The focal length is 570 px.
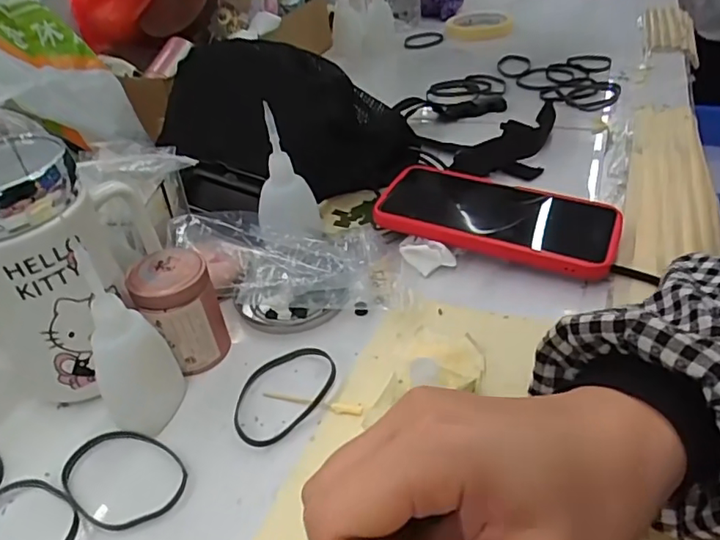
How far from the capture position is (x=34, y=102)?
0.432 meters

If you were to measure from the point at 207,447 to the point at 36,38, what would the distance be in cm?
36.8

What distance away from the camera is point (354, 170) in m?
0.468

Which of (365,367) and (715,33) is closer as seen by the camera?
(365,367)

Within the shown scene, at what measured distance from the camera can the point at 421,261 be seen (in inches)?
15.63

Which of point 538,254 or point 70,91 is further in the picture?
point 70,91

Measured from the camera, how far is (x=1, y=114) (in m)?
0.389

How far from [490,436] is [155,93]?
0.526 m

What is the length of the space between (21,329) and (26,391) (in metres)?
0.067

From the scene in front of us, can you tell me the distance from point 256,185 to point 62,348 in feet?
0.657

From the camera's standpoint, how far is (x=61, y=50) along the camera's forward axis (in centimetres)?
46.3

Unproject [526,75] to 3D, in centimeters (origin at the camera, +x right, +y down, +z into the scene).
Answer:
(20.2, -23.5, 68.8)

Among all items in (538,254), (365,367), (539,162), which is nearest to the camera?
(365,367)

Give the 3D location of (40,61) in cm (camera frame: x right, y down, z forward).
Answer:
(-25.7, -16.8, 45.6)

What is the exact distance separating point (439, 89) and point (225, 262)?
0.401 m

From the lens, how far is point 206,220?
1.240 feet

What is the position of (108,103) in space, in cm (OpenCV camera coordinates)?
(-21.4, -14.2, 48.3)

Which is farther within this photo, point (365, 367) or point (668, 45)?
point (668, 45)

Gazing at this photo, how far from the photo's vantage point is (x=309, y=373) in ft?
1.102

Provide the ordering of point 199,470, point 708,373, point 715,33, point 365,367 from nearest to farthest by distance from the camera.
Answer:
point 708,373
point 199,470
point 365,367
point 715,33

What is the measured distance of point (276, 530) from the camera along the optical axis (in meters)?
0.260

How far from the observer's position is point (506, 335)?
357mm

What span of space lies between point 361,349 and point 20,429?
200mm
